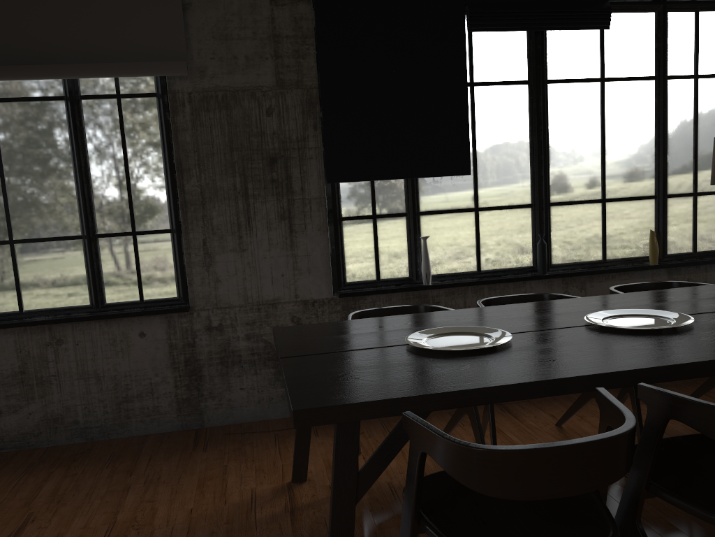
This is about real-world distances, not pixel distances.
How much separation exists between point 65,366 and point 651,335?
4.09 meters

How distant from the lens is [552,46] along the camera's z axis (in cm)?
524

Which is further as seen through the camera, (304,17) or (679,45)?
(679,45)

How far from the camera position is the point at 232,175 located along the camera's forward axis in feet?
15.8

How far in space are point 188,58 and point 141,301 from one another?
6.23 feet

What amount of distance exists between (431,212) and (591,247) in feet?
4.98

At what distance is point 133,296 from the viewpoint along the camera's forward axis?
4.89 metres

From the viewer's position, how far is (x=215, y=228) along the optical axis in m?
4.84

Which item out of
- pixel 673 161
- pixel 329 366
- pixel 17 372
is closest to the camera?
pixel 329 366

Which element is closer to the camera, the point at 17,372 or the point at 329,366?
the point at 329,366

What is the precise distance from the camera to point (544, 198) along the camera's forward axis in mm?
5359

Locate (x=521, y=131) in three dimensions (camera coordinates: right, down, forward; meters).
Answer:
(1.40, -1.34, 5.28)

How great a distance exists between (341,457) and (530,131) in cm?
387

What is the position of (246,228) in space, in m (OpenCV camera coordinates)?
(-0.87, -0.47, 4.88)

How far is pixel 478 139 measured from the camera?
5.23 m

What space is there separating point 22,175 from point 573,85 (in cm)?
451

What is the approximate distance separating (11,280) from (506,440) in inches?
152

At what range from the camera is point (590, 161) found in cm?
543

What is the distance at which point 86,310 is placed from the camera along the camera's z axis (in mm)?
4813

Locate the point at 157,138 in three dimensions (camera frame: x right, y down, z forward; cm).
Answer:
(-154, -115, 477)

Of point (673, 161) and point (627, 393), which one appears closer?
point (627, 393)

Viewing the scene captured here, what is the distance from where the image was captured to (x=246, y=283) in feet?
16.2

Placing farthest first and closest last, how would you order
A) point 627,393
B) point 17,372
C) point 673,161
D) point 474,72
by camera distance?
point 673,161 → point 474,72 → point 17,372 → point 627,393
